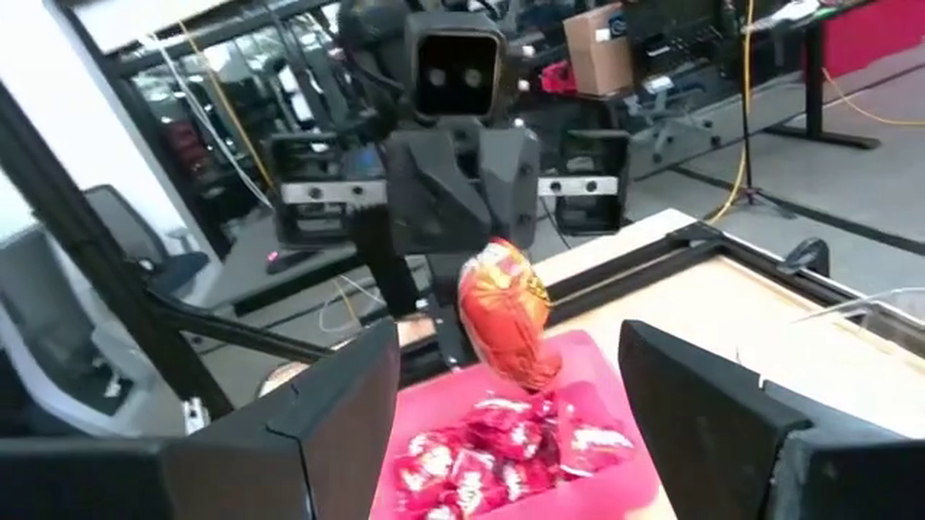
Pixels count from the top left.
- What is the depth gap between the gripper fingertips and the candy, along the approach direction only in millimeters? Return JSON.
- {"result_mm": 51}
